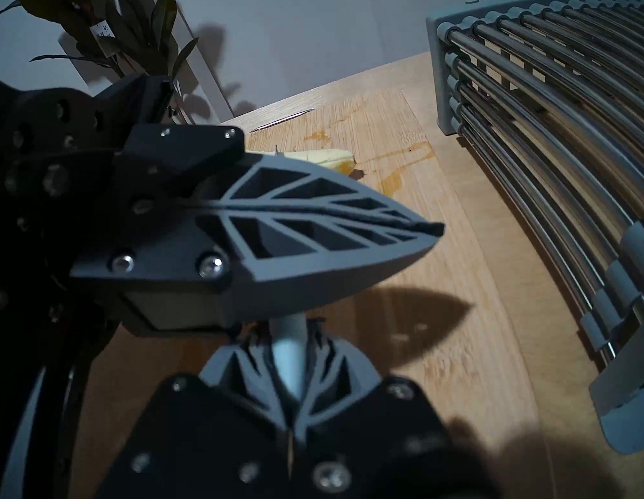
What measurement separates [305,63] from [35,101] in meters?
1.549

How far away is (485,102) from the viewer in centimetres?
17.5

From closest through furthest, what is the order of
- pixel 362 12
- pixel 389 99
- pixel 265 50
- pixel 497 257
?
pixel 497 257, pixel 389 99, pixel 362 12, pixel 265 50

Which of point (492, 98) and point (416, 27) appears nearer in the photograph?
point (492, 98)

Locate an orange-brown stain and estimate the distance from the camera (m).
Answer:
[399,172], 0.206 m

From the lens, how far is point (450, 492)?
5.3 cm

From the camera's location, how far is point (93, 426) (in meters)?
0.145

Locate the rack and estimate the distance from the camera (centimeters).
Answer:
(444, 77), 21.0 centimeters

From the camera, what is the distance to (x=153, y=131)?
79 mm

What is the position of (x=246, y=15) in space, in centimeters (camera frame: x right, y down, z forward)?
(-31.1, -101.2, 120.0)

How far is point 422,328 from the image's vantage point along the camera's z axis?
0.134m

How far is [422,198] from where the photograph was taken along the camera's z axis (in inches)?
7.25

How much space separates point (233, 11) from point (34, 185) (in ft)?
5.082

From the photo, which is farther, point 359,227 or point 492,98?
point 492,98

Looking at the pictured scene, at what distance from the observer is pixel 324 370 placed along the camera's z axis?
8.5 centimetres

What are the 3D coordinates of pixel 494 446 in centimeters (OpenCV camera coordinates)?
(5.9, 6.6, 9.8)

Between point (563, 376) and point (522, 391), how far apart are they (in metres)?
0.030

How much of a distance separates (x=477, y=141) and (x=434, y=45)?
7.1cm

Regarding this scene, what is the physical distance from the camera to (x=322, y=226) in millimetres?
84
